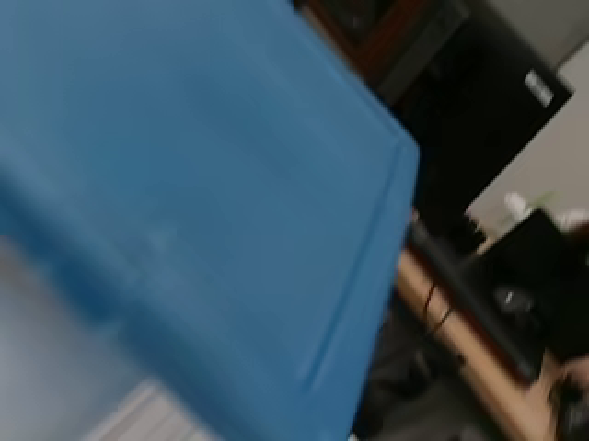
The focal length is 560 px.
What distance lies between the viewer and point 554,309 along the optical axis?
46.17 inches

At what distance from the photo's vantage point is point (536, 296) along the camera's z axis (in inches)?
46.66

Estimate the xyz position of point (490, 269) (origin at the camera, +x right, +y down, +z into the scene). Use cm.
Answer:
(41.7, 10.5, 121.2)

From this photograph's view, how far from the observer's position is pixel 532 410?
101.7cm

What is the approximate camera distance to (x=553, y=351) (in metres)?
1.197

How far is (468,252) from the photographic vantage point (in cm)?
118.0

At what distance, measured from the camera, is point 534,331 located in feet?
3.788

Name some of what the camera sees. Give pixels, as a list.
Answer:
- blue lid [184, 184]

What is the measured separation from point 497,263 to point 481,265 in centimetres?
4.9

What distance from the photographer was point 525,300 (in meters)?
1.126

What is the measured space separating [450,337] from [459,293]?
0.293 ft

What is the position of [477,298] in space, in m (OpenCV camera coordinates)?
(0.342, 0.149, 1.064)

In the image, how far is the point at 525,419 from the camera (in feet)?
3.209
